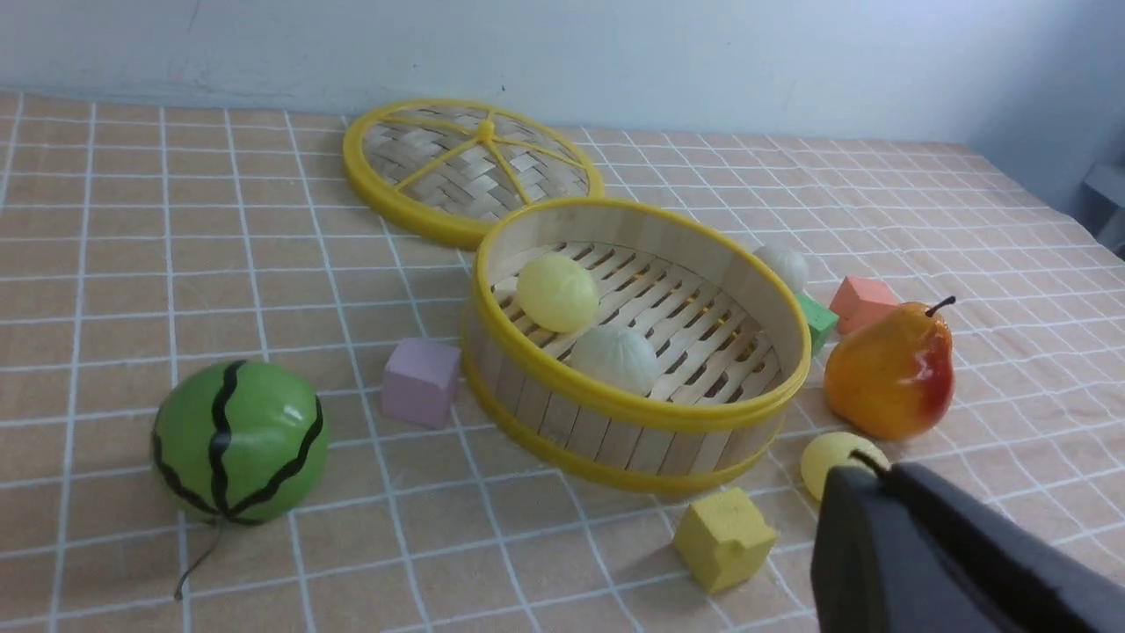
Prompt: i wonder if the basket near 670,442 is wider than 13 cm
Format: JSON
Response: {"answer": true}

Prompt: Say the depth of the basket near 670,442. Answer in centimeters. Format: JSON
Response: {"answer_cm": 43.2}

